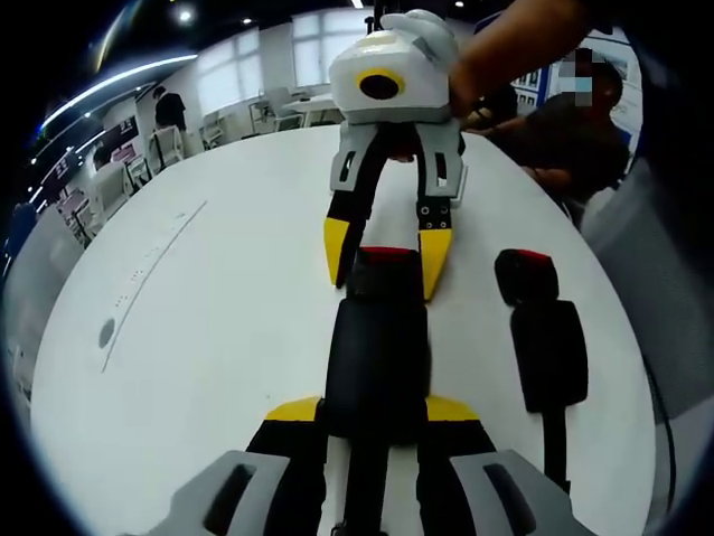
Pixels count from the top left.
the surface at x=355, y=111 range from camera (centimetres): 13.9
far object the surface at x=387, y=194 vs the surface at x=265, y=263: surface at x=387, y=194
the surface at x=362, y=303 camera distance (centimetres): 12.7
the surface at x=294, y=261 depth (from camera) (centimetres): 20.0
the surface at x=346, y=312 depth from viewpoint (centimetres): 12.4
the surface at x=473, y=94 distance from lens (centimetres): 13.4
